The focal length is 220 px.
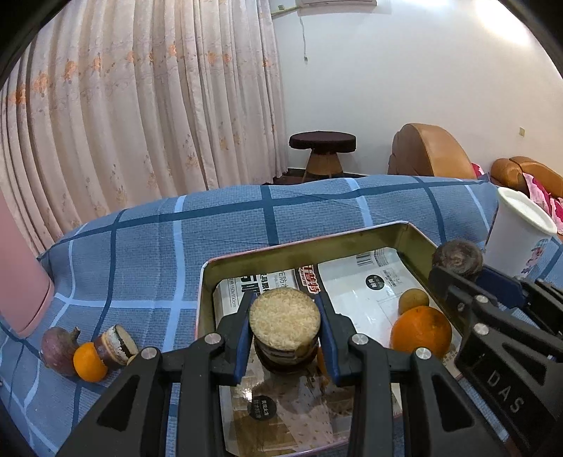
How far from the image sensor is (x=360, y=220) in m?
0.227

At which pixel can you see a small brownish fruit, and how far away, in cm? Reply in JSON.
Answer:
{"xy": [413, 299], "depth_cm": 14.6}

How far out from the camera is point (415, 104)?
5.188ft

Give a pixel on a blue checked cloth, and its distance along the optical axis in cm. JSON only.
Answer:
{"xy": [141, 264], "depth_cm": 21.5}

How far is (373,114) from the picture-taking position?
1.845 m

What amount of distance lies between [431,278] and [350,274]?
9.3 cm

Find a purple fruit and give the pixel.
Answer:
(58,348)

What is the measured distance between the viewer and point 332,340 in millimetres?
80

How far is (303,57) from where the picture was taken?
167.4cm

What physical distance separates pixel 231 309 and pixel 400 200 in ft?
0.728

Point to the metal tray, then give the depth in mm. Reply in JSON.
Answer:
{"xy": [303, 248], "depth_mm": 189}

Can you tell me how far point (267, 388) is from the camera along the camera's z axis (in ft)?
0.409

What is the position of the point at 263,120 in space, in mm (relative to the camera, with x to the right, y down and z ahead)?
(-186, -1155, 1816)

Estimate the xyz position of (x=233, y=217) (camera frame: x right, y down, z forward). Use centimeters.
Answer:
(-5.3, -2.7, 22.8)

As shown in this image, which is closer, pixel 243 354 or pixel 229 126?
pixel 243 354

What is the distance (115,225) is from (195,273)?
14.4cm

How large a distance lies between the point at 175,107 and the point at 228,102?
1.863 ft

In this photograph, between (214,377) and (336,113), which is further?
(336,113)

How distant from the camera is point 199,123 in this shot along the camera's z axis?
1128mm

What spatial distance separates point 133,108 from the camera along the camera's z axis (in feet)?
2.369

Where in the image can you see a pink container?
(18, 274)

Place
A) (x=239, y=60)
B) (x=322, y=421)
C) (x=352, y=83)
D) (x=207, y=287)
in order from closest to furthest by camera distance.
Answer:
1. (x=322, y=421)
2. (x=207, y=287)
3. (x=239, y=60)
4. (x=352, y=83)
